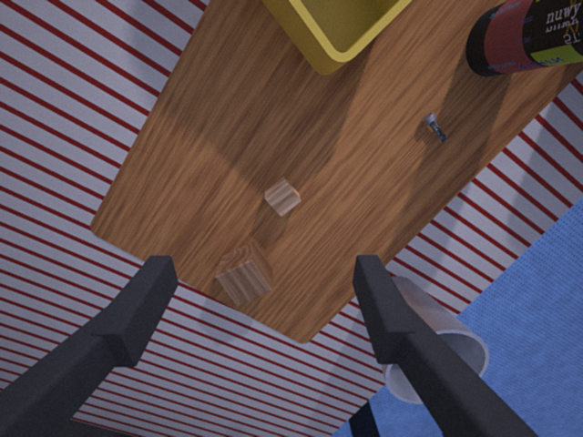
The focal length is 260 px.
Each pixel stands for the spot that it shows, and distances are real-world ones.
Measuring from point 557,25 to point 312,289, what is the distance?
242 millimetres

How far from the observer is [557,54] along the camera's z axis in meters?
0.14

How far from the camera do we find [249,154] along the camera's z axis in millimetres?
208

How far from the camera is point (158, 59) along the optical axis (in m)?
0.18

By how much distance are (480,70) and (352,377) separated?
335 mm

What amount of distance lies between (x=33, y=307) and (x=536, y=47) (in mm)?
441

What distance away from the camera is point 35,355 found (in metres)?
0.27

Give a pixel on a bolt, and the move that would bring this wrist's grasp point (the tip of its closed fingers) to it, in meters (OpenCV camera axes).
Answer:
[434,126], offset (0.124, -0.096, 0.081)

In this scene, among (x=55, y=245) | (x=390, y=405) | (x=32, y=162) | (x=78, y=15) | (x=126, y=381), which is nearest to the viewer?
(x=78, y=15)

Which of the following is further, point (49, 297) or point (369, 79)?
point (49, 297)

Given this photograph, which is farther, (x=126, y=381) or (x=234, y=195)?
(x=126, y=381)

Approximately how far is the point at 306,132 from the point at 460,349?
222 millimetres

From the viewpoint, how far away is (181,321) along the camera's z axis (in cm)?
26.9

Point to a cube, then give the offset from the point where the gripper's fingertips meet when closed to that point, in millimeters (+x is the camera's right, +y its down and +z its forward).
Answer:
[282,196], offset (5, -41, 82)

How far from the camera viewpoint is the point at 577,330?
145.3 centimetres

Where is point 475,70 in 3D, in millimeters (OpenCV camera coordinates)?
(137, -110, 192)

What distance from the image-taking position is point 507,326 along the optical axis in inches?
55.41

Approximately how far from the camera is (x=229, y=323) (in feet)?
0.90

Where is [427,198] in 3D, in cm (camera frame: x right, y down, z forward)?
(12.2, -1.8, 23.2)
